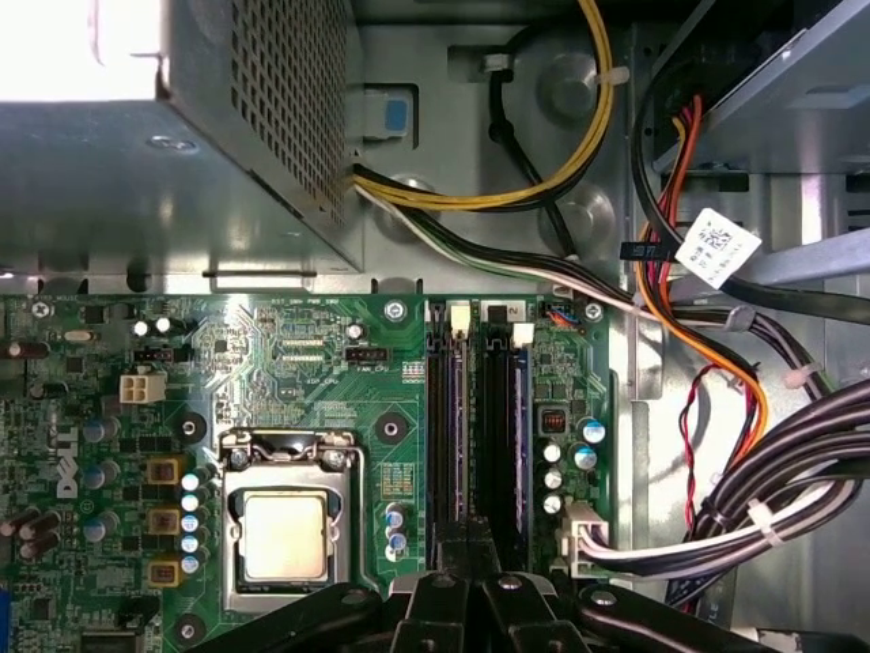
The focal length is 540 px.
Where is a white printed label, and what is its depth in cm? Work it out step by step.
Location: (717, 245)
Edge pixels: (689, 231), (741, 266)
Size in pixels = sqrt((741 - 689)^2 + (266 - 231)^2) = 63 px
Physical size ≈ 1.3 cm
Distance = focal length * physical size / size in pixels = 540 * 1.3 / 63 = 11.1 cm
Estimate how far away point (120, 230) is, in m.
0.128
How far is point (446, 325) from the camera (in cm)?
18.5
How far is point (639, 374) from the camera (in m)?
0.203
